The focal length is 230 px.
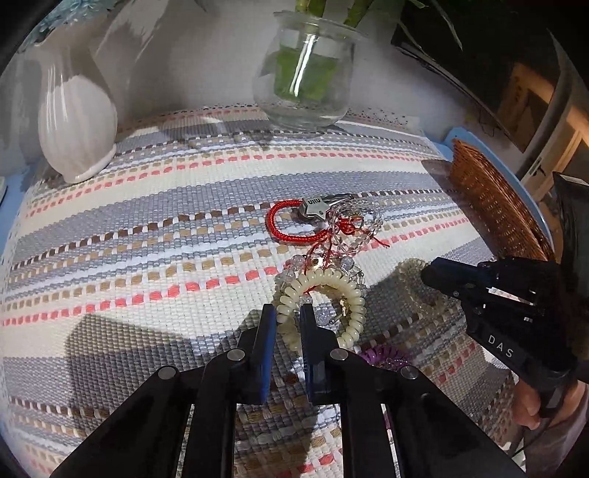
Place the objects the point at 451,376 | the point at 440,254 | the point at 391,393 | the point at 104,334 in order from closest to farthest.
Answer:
1. the point at 391,393
2. the point at 104,334
3. the point at 451,376
4. the point at 440,254

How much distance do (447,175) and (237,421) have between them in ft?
1.42

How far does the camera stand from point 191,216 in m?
0.16

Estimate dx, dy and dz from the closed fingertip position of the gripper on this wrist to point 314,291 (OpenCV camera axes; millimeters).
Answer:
(17, -9, 15)

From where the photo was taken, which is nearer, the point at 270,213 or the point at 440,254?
the point at 270,213

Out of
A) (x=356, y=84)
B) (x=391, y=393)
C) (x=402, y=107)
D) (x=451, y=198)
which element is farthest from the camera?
(x=402, y=107)

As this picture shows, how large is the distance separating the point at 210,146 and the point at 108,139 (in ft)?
0.38

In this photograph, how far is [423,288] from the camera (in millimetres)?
165

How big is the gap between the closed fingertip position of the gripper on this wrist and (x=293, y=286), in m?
0.01

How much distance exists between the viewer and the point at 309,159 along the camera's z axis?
0.23 meters

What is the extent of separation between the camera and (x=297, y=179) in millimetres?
206

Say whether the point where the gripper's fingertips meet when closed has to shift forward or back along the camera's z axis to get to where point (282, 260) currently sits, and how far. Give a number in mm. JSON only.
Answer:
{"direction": "forward", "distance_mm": 23}

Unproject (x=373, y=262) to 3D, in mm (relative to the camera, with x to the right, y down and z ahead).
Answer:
(65, 9, 169)

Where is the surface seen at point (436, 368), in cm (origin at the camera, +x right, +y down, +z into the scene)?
(10.9, 8.7, 12.7)

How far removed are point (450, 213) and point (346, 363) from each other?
0.27 meters

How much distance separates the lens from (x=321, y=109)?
0.816ft

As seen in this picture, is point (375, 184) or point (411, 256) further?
point (375, 184)

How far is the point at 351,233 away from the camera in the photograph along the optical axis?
17.4 cm

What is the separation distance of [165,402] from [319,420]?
0.09 m

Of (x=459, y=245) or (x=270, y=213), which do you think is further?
(x=459, y=245)

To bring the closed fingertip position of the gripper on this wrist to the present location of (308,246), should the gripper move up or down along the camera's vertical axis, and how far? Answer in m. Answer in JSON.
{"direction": "up", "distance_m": 0.039}

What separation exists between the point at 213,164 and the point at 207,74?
0.17 m

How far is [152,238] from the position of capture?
14.2 centimetres

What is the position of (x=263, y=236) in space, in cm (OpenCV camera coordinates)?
(-1.9, -1.1, 16.2)

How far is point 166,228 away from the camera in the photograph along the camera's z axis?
0.15m

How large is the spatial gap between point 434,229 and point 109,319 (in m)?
0.30

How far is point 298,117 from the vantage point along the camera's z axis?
0.25m
